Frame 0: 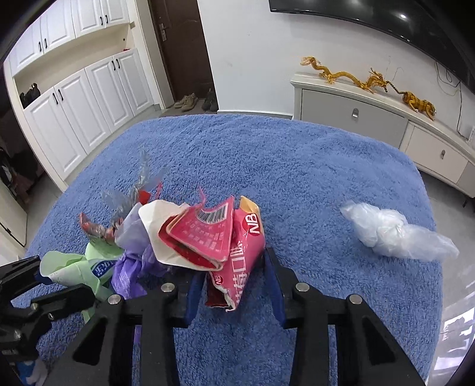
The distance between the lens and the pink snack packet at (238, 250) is 4 in.
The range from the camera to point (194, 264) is 3 in.
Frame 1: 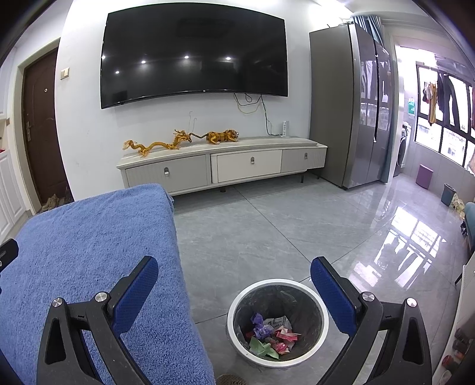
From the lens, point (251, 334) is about 17 in away.
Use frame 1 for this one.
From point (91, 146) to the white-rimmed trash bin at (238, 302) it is 59 in.
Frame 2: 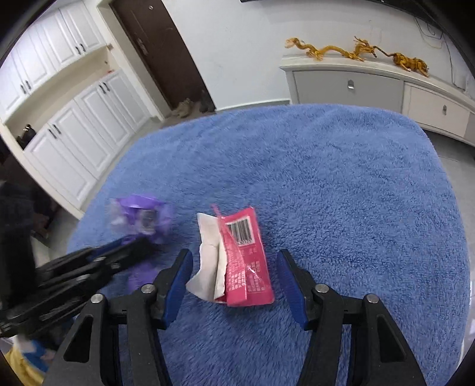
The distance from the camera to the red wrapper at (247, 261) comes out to 5 in.
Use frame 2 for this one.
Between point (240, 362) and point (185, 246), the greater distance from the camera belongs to point (185, 246).
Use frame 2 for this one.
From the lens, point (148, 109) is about 74 in away.
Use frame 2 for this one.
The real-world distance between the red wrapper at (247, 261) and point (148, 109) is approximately 95 in.
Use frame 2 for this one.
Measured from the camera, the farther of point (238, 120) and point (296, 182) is point (238, 120).
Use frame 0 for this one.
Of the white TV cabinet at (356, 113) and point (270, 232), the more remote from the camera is the white TV cabinet at (356, 113).
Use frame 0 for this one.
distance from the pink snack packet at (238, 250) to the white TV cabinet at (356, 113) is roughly 36 in
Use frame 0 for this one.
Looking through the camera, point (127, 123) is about 64 in away.
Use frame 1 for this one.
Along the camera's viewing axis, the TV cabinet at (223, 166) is 51 in out.
